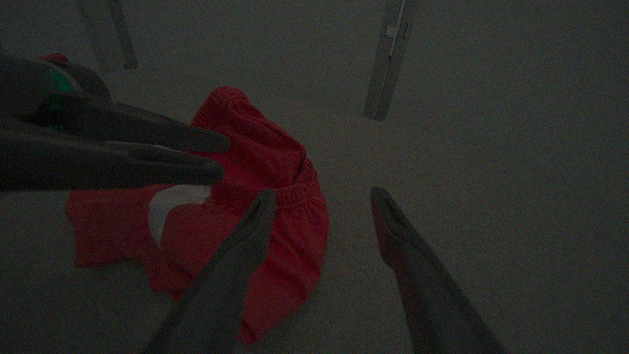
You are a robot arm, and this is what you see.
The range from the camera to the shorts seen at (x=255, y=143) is 19.7 centimeters.
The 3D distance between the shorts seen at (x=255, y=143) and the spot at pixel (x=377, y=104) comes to 58.7 centimeters.
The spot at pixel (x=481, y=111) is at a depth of 61.4 centimeters.
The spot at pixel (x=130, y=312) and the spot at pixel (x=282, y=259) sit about 11.9 centimeters from each other.
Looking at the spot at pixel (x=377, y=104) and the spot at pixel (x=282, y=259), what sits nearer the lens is the spot at pixel (x=282, y=259).
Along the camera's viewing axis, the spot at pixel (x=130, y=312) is 16.9 centimeters out.
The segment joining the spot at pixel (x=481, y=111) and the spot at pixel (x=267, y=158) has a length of 64.5 centimeters.
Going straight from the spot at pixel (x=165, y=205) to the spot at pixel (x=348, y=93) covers 63.9 centimeters.
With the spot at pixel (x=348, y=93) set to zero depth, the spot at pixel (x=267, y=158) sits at -52.0 centimeters.
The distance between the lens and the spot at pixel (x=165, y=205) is 16.7 centimeters.
